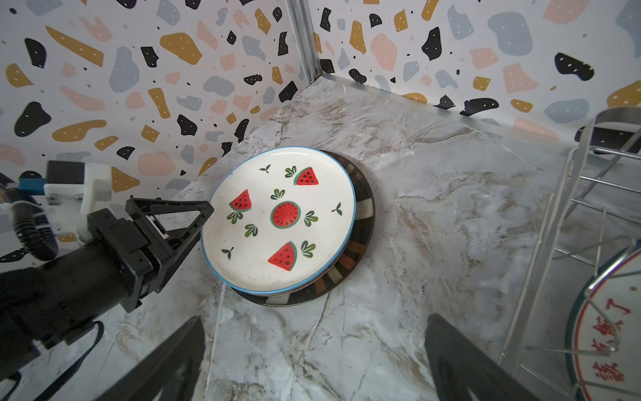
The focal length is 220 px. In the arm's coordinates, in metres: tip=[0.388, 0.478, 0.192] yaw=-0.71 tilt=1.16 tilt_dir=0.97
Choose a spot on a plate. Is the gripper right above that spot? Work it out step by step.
Plate: pixel (277, 230)
Going straight down, the gripper lands at: (355, 367)
Offset right in the image ≈ -0.084 m
Offset up in the image ≈ 0.133 m
Image right, in the arm's axes = (cos(yaw), sin(yaw)) = (cos(-0.71), sin(-0.71)) = (0.758, -0.652)
Image up, in the arm's axes = (-sin(yaw), cos(yaw)) = (0.652, 0.758)
Move = offset right × image right + offset up × image up = -0.084 × (0.758, -0.652) + 0.133 × (0.652, 0.758) = (0.023, 0.156) m
New position = tip + move = (0.388, 0.478) + (0.023, 0.156) = (0.411, 0.634) m
Distance to move = √(0.023² + 0.156²) = 0.158 m
Lined up (within 0.02 m)? 0.158 ≥ 0.02, so no
